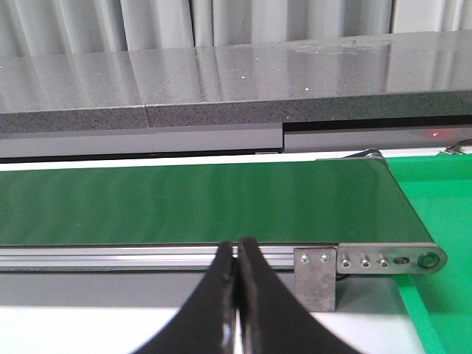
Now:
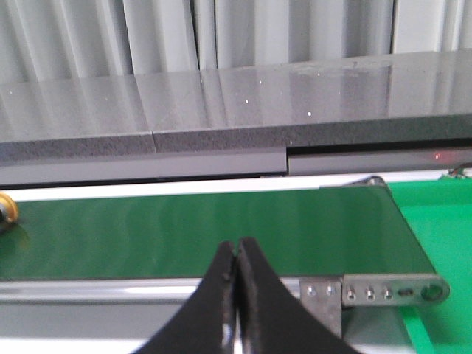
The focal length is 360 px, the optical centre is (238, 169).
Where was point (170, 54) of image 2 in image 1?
[165, 30]
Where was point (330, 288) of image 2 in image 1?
[324, 256]
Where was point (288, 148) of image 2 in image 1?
[285, 123]
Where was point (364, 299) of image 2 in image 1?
[359, 266]
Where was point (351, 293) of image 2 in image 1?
[346, 261]
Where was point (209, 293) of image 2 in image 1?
on the gripper
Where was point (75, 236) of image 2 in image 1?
[65, 205]
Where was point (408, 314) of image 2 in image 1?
[403, 283]
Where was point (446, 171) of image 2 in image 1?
[444, 148]
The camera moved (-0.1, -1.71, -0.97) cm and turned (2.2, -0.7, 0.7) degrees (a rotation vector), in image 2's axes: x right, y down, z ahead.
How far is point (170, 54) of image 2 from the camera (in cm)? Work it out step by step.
Match in image 1: (165, 30)
Lens distortion: small
Without the rotation = (165, 30) rotated by (-2.2, 0.7, -0.7) degrees = (169, 47)
Shift in y = 47 - 54 = -7 px, too small to triangulate
Depth by eye: about 110.1 cm
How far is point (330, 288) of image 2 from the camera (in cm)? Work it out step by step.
Match in image 1: (324, 256)
Lens distortion: small
Without the rotation = (324, 256) rotated by (-2.2, 0.7, -0.7) degrees = (331, 270)
Shift in y = 270 - 288 = -18 px
Pixels from centre = 270 - 169 = 101 px
Depth = (focal length * move down - pixels from centre * move ahead) / shift = (360 * (-1.71) - 101 * (-0.97)) / (-18) = (-615.6 - (-97.97)) / (-18) = -517.63 / (-18) = 28.8 cm
